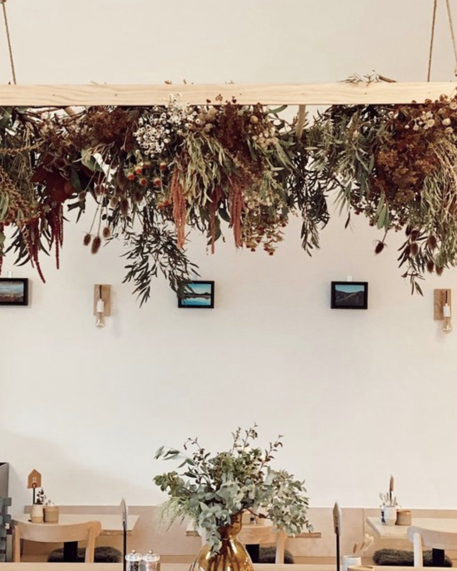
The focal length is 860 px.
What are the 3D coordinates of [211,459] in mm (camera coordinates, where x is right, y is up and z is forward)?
(-73, -735, 3639)

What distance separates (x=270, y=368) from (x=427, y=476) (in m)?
1.46

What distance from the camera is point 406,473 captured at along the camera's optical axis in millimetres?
6677

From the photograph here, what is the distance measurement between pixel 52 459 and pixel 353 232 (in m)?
2.96

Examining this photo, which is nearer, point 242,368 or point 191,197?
point 191,197

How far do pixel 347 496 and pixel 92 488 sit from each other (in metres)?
1.97

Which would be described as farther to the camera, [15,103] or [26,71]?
[26,71]

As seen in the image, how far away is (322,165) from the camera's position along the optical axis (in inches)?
147

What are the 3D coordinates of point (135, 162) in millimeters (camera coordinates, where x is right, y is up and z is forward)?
(-391, 517, 3584)

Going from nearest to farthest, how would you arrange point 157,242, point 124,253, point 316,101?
1. point 316,101
2. point 157,242
3. point 124,253

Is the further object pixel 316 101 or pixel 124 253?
pixel 124 253

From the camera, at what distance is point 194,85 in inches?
135

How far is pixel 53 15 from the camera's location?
6.87 meters

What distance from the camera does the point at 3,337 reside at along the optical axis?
6.74 meters

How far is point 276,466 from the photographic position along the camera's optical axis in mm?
6654

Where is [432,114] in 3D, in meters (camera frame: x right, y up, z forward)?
(0.81, 0.68, 3.40)

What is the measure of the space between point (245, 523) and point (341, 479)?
1158mm

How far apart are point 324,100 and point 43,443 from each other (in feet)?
14.0

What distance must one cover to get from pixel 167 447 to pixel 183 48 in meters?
3.20

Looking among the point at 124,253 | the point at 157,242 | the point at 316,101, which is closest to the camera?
the point at 316,101

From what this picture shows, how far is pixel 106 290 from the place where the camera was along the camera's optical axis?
22.2 feet

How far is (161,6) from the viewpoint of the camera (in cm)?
691

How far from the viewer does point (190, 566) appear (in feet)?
12.3
